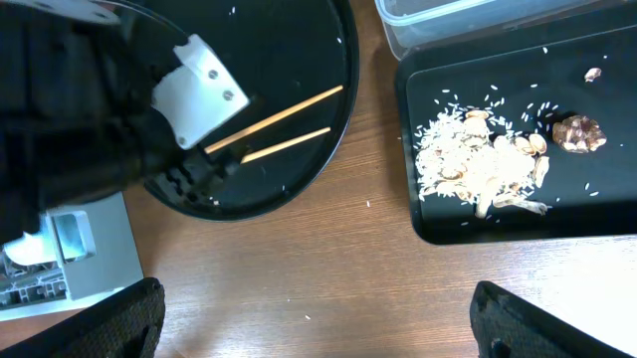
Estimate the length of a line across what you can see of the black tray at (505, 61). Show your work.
Actual size ≈ 19.9 cm
Edge pixels: (515, 30), (526, 239)
Size in the image = √((526 − 515)² + (239 − 30)²) = 209 px
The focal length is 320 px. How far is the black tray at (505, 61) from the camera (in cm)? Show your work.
Distance from the camera = focal length × actual size / size in the image = 320 × 19.9 / 209 = 30.5 cm
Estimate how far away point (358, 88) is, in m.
0.363
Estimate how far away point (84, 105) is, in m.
0.180
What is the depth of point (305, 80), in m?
0.377
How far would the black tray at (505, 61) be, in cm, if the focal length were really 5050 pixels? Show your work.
Distance from the camera = focal length × actual size / size in the image = 5050 × 19.9 / 209 = 480.8 cm
